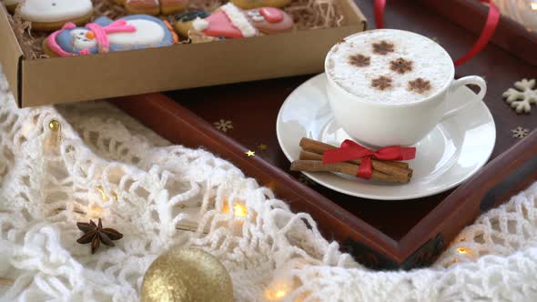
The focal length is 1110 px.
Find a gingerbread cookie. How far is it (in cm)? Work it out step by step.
Location: (109, 36)
Endpoints: (44, 44), (168, 29)
Size in the image = √((168 − 44)² + (44 − 29)²) = 125 px
True size ≈ 9.5 cm
Distance = focal length × true size ÷ size in the image = 1110 × 9.5 ÷ 125 = 84.4 cm
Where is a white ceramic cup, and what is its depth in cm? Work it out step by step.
Location: (392, 114)
Endpoints: (336, 117), (481, 99)
Size in the image = √((481 − 336)² + (117 − 99)²) = 146 px
True size ≈ 9.9 cm
Distance = focal length × true size ÷ size in the image = 1110 × 9.9 ÷ 146 = 75.3 cm
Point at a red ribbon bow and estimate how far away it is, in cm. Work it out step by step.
Location: (366, 156)
Endpoints: (322, 156), (415, 155)
Size in the image = √((415 − 322)² + (156 − 155)²) = 93 px
True size ≈ 6.3 cm
Distance = focal length × true size ÷ size in the image = 1110 × 6.3 ÷ 93 = 75.2 cm
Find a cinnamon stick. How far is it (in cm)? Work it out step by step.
Location: (343, 170)
Endpoints: (291, 163), (409, 179)
Size in the image = √((409 − 291)² + (179 − 163)²) = 119 px
True size ≈ 8.1 cm
Distance = focal length × true size ÷ size in the image = 1110 × 8.1 ÷ 119 = 75.6 cm
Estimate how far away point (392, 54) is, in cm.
76.8
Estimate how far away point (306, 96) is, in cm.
82.0
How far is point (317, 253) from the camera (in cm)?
72.2
